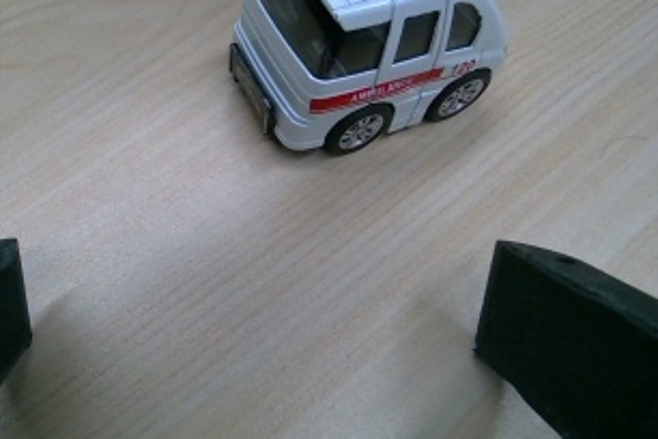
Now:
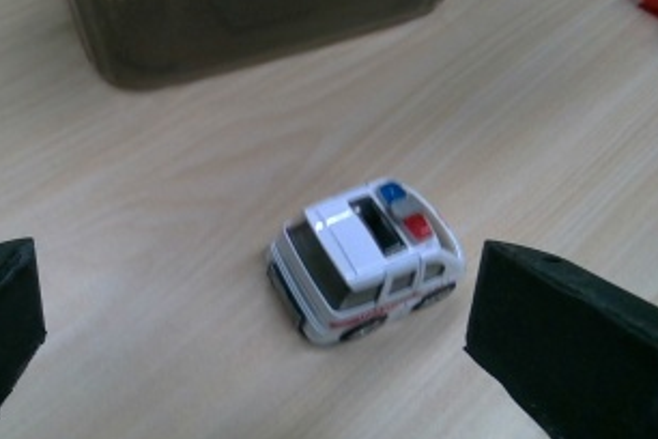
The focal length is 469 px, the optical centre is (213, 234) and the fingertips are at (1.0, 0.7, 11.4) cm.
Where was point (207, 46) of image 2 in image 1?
out of view
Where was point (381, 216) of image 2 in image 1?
out of view
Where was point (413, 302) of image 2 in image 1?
[430, 92]
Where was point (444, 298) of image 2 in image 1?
[471, 102]
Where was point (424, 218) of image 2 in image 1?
out of view
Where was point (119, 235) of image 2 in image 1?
[40, 34]
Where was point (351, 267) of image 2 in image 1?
out of view
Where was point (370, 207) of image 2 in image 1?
out of view
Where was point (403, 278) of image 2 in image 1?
[419, 25]
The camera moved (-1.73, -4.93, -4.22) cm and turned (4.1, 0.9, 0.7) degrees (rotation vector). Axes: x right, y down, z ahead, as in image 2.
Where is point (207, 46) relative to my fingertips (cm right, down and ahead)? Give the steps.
In image 1: out of view, so can't triangulate
Depth ~ 22.3 cm
Right of the camera = (x - centre x) * depth / focal length = (207 - 213) * 22.3 / 469 = -0.3 cm
Down from the camera = (y - centre y) * depth / focal length = (46 - 234) * 22.3 / 469 = -8.9 cm
Offset = (right, down, depth) - fingertips = (-0.3, -8.9, 22.3) - (1.0, 0.7, 11.4) = (-1.3, -9.6, 10.9) cm
Between the fingers? no
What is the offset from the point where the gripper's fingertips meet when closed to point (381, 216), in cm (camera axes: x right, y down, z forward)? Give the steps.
In image 1: out of view, so can't triangulate
Depth ~ 13.7 cm
Right of the camera = (x - centre x) * depth / focal length = (381 - 213) * 13.7 / 469 = 4.9 cm
Down from the camera = (y - centre y) * depth / focal length = (216 - 234) * 13.7 / 469 = -0.5 cm
Offset = (right, down, depth) - fingertips = (4.9, -0.5, 13.7) - (1.0, 0.7, 11.4) = (3.9, -1.2, 2.3) cm
Between the fingers? no
